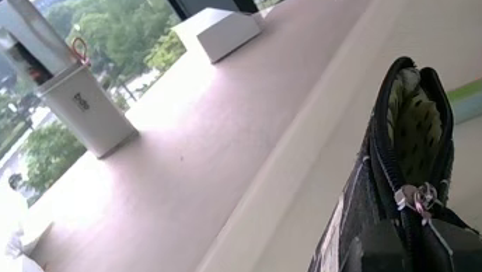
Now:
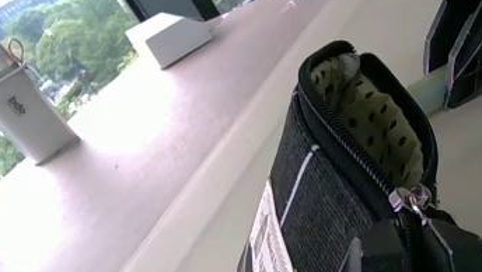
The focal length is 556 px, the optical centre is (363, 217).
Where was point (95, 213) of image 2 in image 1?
[167, 203]
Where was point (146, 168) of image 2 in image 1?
[211, 160]
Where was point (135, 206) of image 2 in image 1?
[207, 196]
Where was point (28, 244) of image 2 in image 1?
[103, 233]
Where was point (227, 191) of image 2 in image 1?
[301, 180]
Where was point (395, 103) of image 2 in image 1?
moved
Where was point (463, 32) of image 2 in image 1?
moved
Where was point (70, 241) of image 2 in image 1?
[147, 230]
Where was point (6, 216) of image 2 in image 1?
[73, 207]
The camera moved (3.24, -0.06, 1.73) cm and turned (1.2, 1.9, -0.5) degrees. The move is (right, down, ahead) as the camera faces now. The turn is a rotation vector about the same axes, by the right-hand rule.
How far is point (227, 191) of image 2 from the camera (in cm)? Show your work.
Same point in image 1: (301, 180)
Lens distortion: small
Without the rotation = (301, 180) rotated by (-1.2, -1.9, 0.5) degrees = (283, 191)
Disparity in x = 283 - 227 = 56 px
Pixels from centre = 283 - 363 = -80 px
Depth = (focal length * move right - pixels from centre * move ahead) / disparity = (556 * 3.24 - (-80) * 1.73) / 56 = (1801.44 - (-138.4)) / 56 = 1939.84 / 56 = 34.6 cm
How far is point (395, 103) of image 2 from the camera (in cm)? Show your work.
Same point in image 1: it moved, so can't triangulate
Estimated depth ~ 16.2 cm
